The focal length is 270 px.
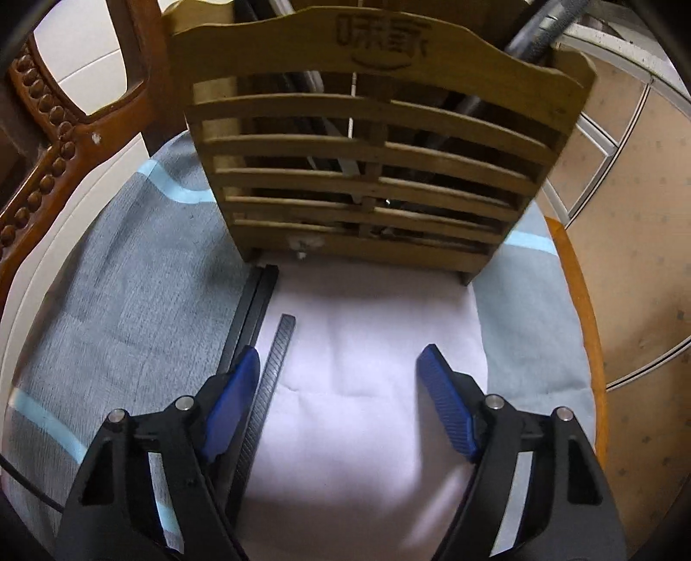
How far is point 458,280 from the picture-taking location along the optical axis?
0.14 meters

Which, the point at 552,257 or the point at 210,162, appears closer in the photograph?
the point at 210,162

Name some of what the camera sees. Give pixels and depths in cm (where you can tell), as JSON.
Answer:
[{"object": "pale pink cloth", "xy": [367, 388], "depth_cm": 11.2}, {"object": "striped grey cloth", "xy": [121, 294], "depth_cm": 12.8}, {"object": "slatted holder", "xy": [367, 172], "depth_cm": 9.2}, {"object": "textured dark chopstick", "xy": [270, 383], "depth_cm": 11.2}, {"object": "desk", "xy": [579, 302]}]

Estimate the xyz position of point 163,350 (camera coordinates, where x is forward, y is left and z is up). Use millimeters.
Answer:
(115, 95, -37)

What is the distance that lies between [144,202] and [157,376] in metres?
0.14

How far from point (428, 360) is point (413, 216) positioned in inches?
2.44

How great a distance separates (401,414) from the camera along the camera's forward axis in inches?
4.15

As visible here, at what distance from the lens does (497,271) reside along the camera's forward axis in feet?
0.48

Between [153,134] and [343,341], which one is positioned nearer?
[343,341]

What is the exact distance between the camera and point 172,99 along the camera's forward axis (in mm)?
158

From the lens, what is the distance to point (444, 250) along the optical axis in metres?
0.12

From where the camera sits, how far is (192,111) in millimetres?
69

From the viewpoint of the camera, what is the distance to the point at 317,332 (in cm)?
12.7

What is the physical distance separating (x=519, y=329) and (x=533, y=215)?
10.9 centimetres

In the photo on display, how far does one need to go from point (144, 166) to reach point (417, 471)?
0.27 meters

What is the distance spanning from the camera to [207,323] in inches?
4.95

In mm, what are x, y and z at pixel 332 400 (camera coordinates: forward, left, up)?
(109, 4, -53)

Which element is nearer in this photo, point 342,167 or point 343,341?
point 342,167
